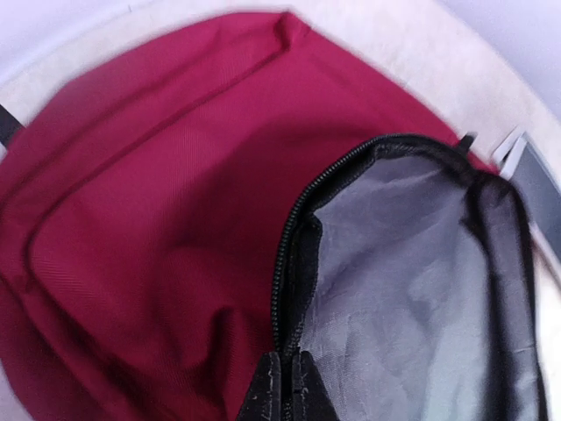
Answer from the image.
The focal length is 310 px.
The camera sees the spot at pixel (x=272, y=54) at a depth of 22 cm.
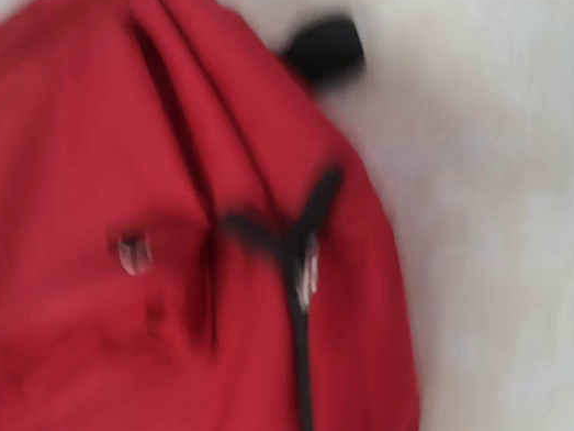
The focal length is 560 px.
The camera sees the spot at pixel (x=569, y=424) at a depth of 21 cm.
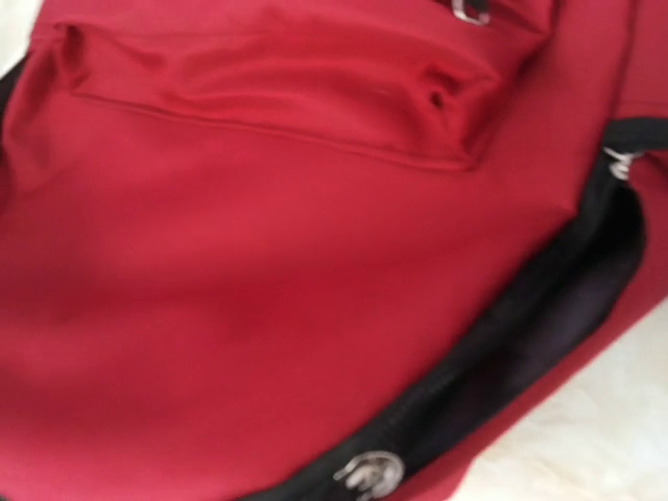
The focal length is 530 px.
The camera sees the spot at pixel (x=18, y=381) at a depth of 23 cm.
